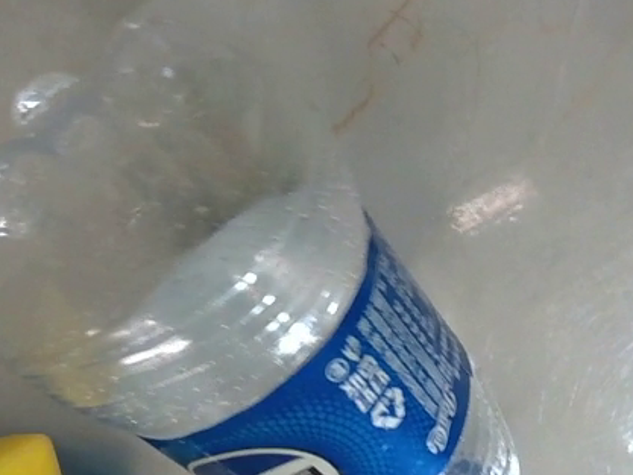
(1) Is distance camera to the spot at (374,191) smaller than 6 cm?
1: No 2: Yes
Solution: 1
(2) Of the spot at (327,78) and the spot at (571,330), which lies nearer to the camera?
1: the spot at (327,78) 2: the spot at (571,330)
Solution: 1
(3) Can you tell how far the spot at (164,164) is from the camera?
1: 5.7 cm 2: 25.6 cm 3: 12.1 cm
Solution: 3
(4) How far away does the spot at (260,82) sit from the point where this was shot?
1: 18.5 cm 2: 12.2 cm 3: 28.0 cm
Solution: 2
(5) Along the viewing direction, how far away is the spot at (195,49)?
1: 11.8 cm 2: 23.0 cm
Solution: 1
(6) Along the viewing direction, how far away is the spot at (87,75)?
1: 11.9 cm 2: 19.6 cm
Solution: 1
